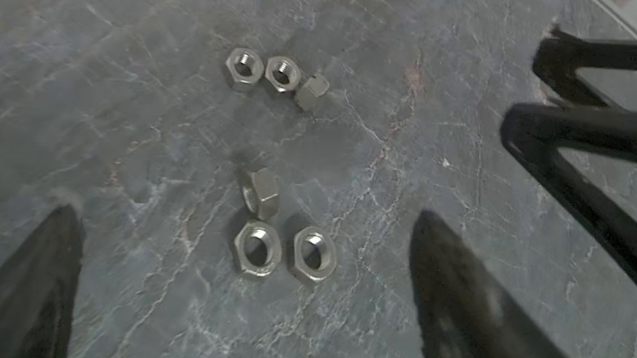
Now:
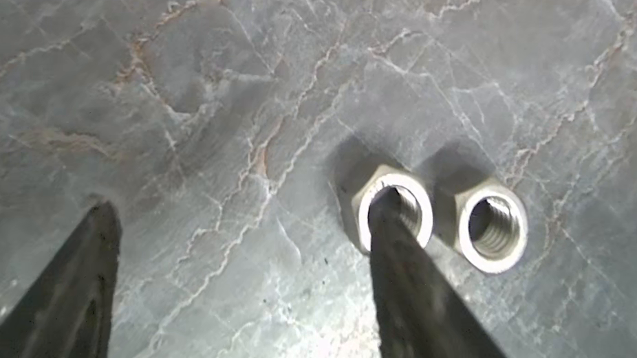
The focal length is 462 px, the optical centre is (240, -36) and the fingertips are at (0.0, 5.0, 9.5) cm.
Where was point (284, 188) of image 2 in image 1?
[198, 246]
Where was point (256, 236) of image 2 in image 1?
[183, 276]
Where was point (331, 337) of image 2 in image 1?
[231, 343]
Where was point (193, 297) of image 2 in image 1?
[145, 318]
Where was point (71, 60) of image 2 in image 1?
[78, 175]
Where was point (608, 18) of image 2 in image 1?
[374, 142]
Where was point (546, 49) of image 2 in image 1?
[342, 160]
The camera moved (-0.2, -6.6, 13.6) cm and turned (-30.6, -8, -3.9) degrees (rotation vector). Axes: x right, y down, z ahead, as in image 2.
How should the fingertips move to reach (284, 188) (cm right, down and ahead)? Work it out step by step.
Same point in image 1: (198, 246)
Lens distortion: small
Corrected for the turn = (198, 246) rotated by (30.6, 8, 3.9) degrees = (257, -31)
Shift in y = -31 - 188 = -219 px
Pixels from centre = -31 - (-36) = 5 px
Depth = (focal length · move down - pixels from centre · move ahead) / shift = (462 · (-6.6) - 5 · 13.6) / (-219) = (-3049.2 - 68) / (-219) = -3117.2 / (-219) = 14.2 cm
Right of the camera ≈ 1.3 cm
Down from the camera ≈ 6.5 cm
From the fingertips = (right, down, depth) - fingertips = (1.3, 6.5, 14.2) - (0.0, 5.0, 9.5) = (1.3, 1.5, 4.7) cm
Would closing now pinch that exact spot? no
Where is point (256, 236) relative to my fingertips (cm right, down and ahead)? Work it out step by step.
Same point in image 1: (183, 276)
Lens distortion: small
Corrected for the turn = (183, 276) rotated by (30.6, 8, 3.9) degrees = (244, -11)
Shift in y = -11 - 236 = -247 px
Pixels from centre = -11 - (-36) = 25 px
Depth = (focal length · move down - pixels from centre · move ahead) / shift = (462 · (-6.6) - 25 · 13.6) / (-247) = (-3049.2 - 340) / (-247) = -3389.2 / (-247) = 13.7 cm
Right of the camera ≈ 0.5 cm
Down from the camera ≈ 7.5 cm
From the fingertips = (right, down, depth) - fingertips = (0.5, 7.5, 13.7) - (0.0, 5.0, 9.5) = (0.5, 2.5, 4.2) cm
Would closing now pinch that exact spot? no
